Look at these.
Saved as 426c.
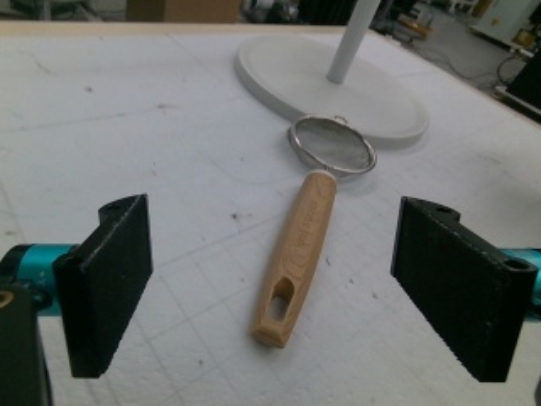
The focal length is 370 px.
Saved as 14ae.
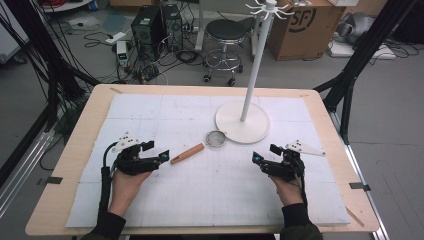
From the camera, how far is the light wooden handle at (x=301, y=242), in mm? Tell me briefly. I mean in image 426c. Estimated at 196 mm.
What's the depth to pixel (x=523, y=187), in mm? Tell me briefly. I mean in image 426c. 370 mm from the camera.
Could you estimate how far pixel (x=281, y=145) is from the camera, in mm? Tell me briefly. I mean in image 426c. About 290 mm.
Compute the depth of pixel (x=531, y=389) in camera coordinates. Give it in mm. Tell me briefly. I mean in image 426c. 198 mm.
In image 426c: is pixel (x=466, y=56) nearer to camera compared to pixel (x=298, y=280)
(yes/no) No.
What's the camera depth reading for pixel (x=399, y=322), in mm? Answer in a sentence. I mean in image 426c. I'd estimate 202 mm.
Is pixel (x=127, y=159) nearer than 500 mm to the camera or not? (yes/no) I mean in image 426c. Yes.
